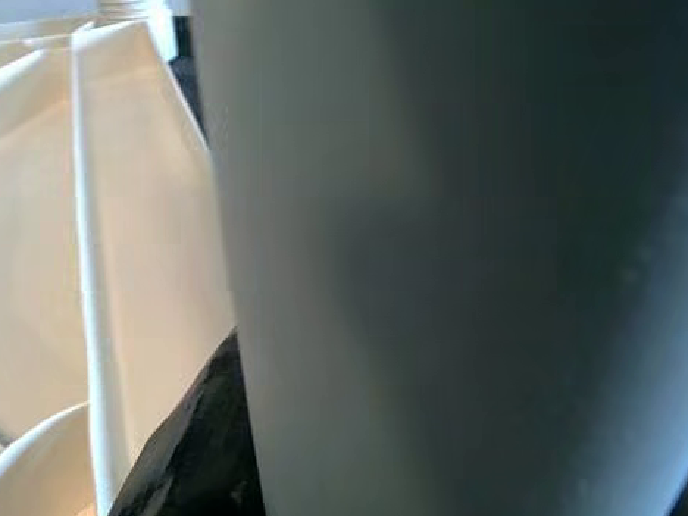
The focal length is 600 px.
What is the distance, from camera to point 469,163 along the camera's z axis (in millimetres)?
46

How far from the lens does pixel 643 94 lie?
0.136 ft

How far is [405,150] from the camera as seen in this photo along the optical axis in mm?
47

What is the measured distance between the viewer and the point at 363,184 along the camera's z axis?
0.161 feet

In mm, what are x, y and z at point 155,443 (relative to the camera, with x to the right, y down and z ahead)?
(-21, 20, 66)

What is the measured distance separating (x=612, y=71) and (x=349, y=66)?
0.02 m

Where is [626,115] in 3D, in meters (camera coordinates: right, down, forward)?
(0.021, -0.010, 0.042)

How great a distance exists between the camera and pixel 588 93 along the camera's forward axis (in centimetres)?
4.2

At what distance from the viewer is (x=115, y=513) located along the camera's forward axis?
0.06 m

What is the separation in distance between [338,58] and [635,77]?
2.2 centimetres

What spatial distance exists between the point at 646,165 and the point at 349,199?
2.3 cm

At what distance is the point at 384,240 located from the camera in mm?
51

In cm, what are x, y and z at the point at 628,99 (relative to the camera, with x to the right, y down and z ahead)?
(2.0, -1.1, 4.2)

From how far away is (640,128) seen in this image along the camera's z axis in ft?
0.14

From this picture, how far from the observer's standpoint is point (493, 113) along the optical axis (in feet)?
0.14
